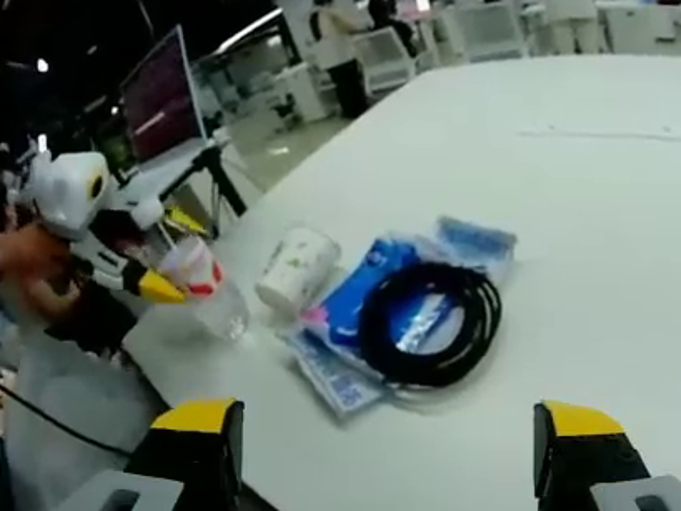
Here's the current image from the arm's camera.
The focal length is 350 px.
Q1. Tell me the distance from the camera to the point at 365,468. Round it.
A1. Around 0.21 m

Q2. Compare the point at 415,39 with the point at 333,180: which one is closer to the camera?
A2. The point at 333,180

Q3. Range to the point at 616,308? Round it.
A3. Around 0.21 m

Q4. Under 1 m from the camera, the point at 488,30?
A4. No

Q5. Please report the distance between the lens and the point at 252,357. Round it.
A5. Around 0.35 m

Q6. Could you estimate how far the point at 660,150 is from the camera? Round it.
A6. Around 0.31 m

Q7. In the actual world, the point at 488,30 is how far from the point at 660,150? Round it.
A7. Around 2.34 m

